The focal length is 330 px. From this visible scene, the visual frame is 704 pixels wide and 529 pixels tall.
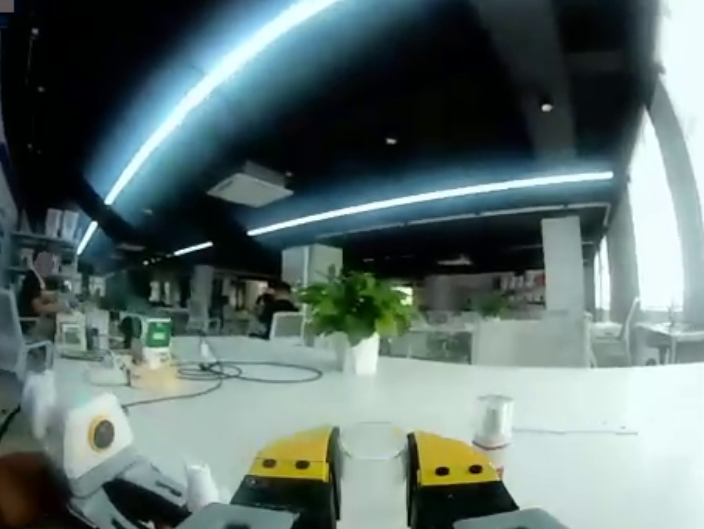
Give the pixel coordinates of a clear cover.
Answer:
(369, 442)

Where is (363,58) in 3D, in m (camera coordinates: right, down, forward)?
(0.052, -1.514, 2.075)

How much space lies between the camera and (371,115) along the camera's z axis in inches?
107.74

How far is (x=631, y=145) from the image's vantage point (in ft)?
7.832

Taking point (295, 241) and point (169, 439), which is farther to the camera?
point (295, 241)

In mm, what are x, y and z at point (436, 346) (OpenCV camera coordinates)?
(854, 839, 3205)

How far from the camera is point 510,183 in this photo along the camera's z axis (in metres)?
3.449

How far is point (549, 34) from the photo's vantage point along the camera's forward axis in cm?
149.8

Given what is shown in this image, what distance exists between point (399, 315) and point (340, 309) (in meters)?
0.178

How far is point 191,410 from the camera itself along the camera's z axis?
20.87 inches

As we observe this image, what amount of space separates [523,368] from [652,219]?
8.912ft

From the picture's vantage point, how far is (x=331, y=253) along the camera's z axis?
549.9 centimetres

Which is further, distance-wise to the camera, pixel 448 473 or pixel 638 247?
pixel 638 247

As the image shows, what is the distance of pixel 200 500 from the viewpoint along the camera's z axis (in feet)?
0.434

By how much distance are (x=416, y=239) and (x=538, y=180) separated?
2265 millimetres

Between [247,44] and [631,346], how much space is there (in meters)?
3.327

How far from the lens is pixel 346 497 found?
0.943 ft

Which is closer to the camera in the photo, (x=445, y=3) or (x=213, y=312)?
(x=445, y=3)
